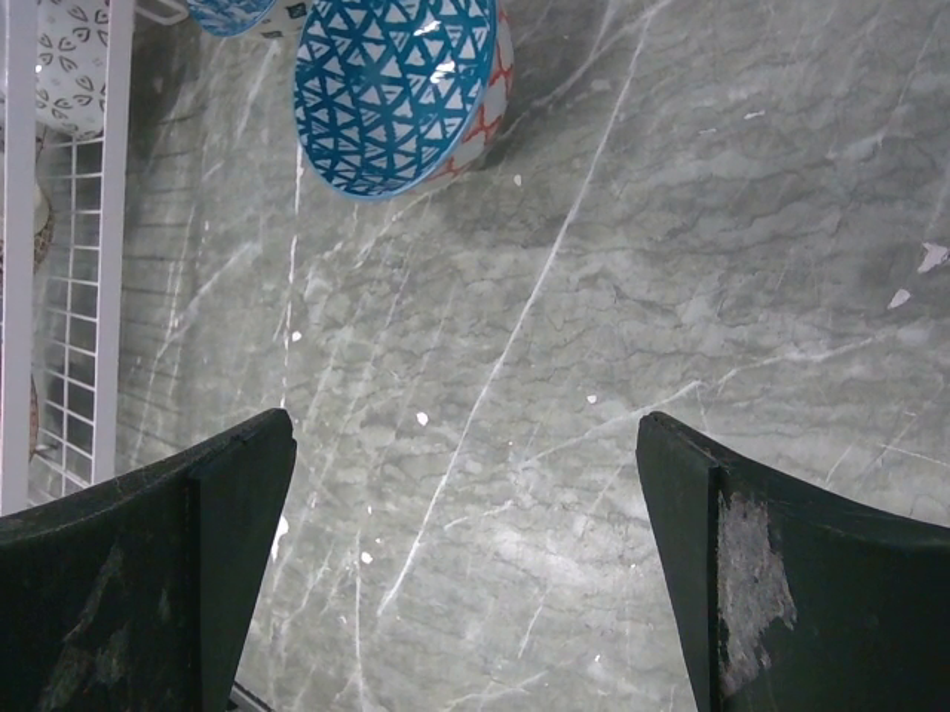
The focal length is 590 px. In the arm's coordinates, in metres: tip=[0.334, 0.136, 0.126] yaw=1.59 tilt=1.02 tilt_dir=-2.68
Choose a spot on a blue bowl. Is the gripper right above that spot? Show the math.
Blue bowl: at (391, 74)
Where the gripper would land: (638, 391)
Error right in the image ~ -0.122 m
Error up in the image ~ 0.157 m
Image right, in the arm's axes = (cos(yaw), sin(yaw)) = (cos(1.59), sin(1.59)) = (-0.019, 1.000)
Image up, in the arm's axes = (-sin(yaw), cos(yaw)) = (-1.000, -0.019)
Move = error right * image right + error up * image up = -0.122 * (-0.019, 1.000) + 0.157 * (-1.000, -0.019) = (-0.155, -0.125) m
Target = tip + move = (0.334, 0.136) + (-0.155, -0.125) = (0.179, 0.011) m
Distance to move = sqrt((-0.155)**2 + (-0.125)**2) = 0.199 m
Lined up (within 0.02 m)? 0.199 >= 0.02, so no
